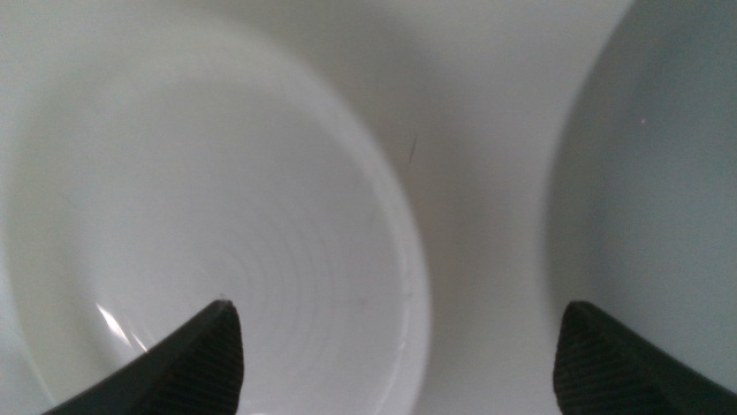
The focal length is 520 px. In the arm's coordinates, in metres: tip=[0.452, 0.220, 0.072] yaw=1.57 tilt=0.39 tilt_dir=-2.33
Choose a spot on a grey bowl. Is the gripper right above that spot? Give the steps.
Grey bowl: pixel (662, 173)
Where the gripper would land: (437, 287)
Gap right in the picture ≈ 0.067 m
Gap up in the picture ≈ 0.039 m
Picture right, in the arm's axes = (cos(yaw), sin(yaw)) = (cos(1.57), sin(1.57)) = (0.001, 1.000)
Picture up, in the arm's axes = (-sin(yaw), cos(yaw)) = (-1.000, 0.001)
Move = gap right × picture right + gap up × picture up = 0.067 × (0.001, 1.000) + 0.039 × (-1.000, 0.001) = (-0.039, 0.067) m
Goal = tip + move = (0.452, 0.220) + (-0.039, 0.067) = (0.413, 0.287) m
Length of the move = √((-0.039)² + 0.067²) = 0.078 m
Lined up (within 0.02 m)? 0.078 ≥ 0.02, so no
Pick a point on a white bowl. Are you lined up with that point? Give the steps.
White bowl: pixel (197, 219)
Where the gripper would land: (437, 287)
Gap right in the picture ≈ -0.090 m
Gap up in the picture ≈ 0.022 m
Picture right, in the arm's axes = (cos(yaw), sin(yaw)) = (cos(1.57), sin(1.57)) = (0.001, 1.000)
Picture up, in the arm's axes = (-sin(yaw), cos(yaw)) = (-1.000, 0.001)
Move = gap right × picture right + gap up × picture up = -0.090 × (0.001, 1.000) + 0.022 × (-1.000, 0.001) = (-0.022, -0.090) m
Goal = tip + move = (0.452, 0.220) + (-0.022, -0.090) = (0.430, 0.130) m
Length of the move = √((-0.022)² + (-0.090)²) = 0.093 m
Lined up (within 0.02 m)? 0.093 ≥ 0.02, so no
